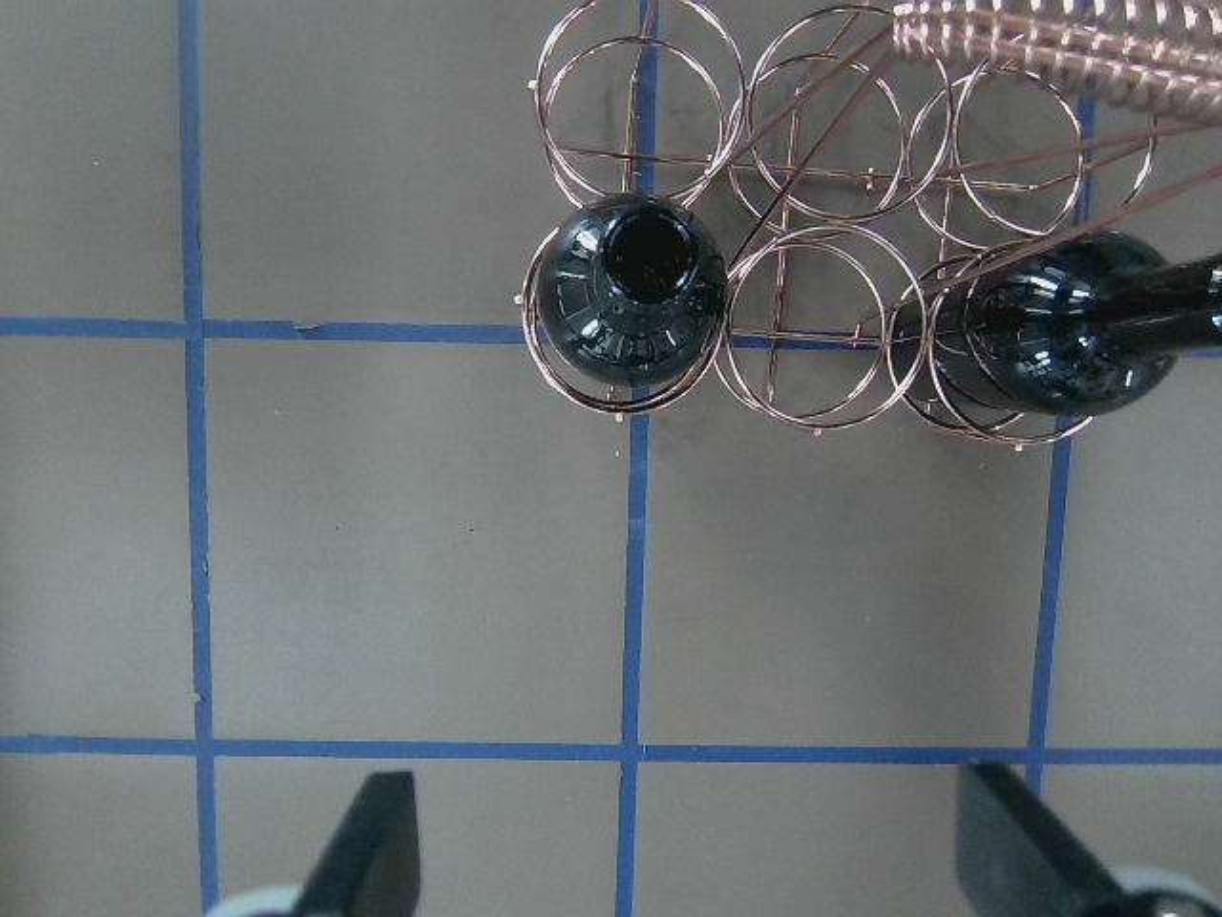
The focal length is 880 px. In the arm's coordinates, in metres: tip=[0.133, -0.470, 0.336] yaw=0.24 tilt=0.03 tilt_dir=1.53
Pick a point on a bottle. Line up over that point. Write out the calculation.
Bottle: at (631, 268)
Spot straight below the gripper: (633, 525)
Offset right in the image ≈ -0.006 m
Offset up in the image ≈ 0.105 m
Image right, in the arm's axes = (cos(yaw), sin(yaw)) = (cos(0.24), sin(0.24)) = (0.971, 0.238)
Image up, in the arm's axes = (-sin(yaw), cos(yaw)) = (-0.238, 0.971)
Move = offset right × image right + offset up × image up = -0.006 × (0.971, 0.238) + 0.105 × (-0.238, 0.971) = (-0.031, 0.101) m
Goal = tip + move = (0.133, -0.470) + (-0.031, 0.101) = (0.102, -0.369) m
Length of the move = √((-0.031)² + 0.101²) = 0.106 m
Lined up before moving (within 0.02 m)? 0.106 ≥ 0.02, so no
